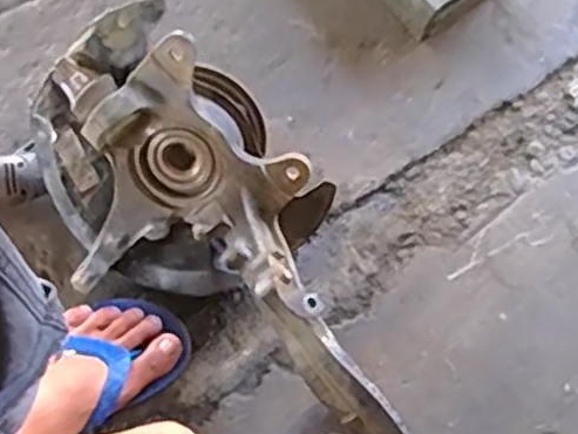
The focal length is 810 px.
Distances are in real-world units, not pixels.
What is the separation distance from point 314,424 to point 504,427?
0.175 m

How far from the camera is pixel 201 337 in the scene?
76.4 centimetres

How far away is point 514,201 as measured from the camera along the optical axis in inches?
32.25

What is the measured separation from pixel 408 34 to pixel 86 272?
1.365 ft

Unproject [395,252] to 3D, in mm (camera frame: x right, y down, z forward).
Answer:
(104, 35, 798)

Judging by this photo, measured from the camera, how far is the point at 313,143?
82.1cm

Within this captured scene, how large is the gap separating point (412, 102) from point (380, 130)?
0.151ft

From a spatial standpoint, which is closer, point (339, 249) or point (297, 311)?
point (297, 311)

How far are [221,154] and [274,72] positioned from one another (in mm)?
182

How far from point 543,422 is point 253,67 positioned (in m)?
0.448

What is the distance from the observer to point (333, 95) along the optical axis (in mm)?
837

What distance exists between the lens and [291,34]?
854 mm

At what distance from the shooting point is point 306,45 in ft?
2.792

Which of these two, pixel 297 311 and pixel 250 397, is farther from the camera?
pixel 250 397

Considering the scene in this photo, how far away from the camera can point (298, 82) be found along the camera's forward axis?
2.751 ft

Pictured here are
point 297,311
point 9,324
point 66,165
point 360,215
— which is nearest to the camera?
point 9,324

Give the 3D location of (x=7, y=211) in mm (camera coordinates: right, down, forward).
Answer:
(-276, -5, 776)

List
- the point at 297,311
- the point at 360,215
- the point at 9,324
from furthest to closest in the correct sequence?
the point at 360,215
the point at 297,311
the point at 9,324

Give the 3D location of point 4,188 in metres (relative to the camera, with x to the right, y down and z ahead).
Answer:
(-0.269, -0.027, 0.746)

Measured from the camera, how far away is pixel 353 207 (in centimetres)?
81.1

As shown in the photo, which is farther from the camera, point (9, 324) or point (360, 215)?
point (360, 215)

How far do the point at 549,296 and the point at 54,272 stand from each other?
18.78 inches

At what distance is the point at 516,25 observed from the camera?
34.69 inches
